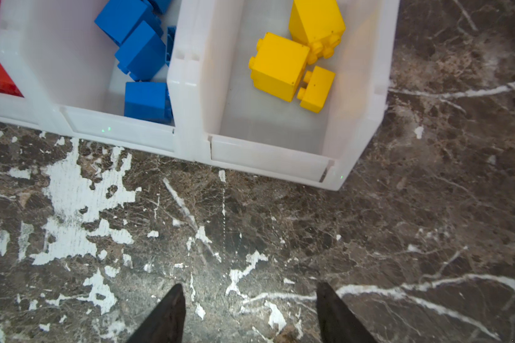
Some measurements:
Please estimate how far the yellow lego near (x=279, y=64) lies from the blue brick near (x=140, y=55). Answer in cm. A rough figure will do. Digits only.
12
Verify: width of the blue brick near (x=140, y=55) > 10 centimetres?
No.
Can the hand, opened 2 centimetres, get around the yellow lego near (x=279, y=64)?
No.
